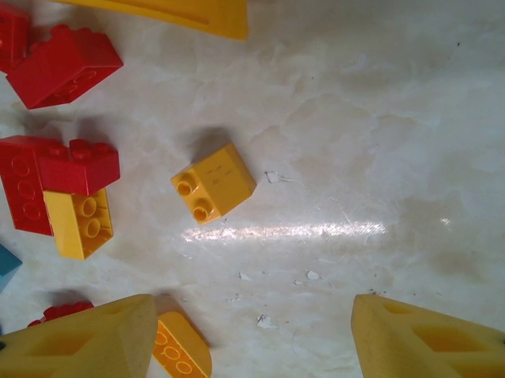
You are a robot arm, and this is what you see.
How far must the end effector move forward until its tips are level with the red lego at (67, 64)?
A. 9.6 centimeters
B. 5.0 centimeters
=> A. 9.6 centimeters
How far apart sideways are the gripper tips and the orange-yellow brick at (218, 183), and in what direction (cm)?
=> Left by 1.9 centimeters
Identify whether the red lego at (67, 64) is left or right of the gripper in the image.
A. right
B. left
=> B. left
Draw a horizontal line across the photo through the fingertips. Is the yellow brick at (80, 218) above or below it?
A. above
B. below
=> A. above
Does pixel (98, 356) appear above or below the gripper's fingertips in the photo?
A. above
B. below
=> B. below
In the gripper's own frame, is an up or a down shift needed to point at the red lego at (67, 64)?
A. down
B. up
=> B. up
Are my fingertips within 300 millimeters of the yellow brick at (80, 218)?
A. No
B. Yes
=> B. Yes
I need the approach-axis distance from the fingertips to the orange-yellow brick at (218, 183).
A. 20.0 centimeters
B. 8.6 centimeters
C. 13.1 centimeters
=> B. 8.6 centimeters
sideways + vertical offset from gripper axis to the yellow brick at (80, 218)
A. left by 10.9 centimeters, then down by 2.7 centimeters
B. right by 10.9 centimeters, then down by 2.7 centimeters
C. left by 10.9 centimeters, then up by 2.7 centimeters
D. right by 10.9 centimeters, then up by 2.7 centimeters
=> A. left by 10.9 centimeters, then down by 2.7 centimeters
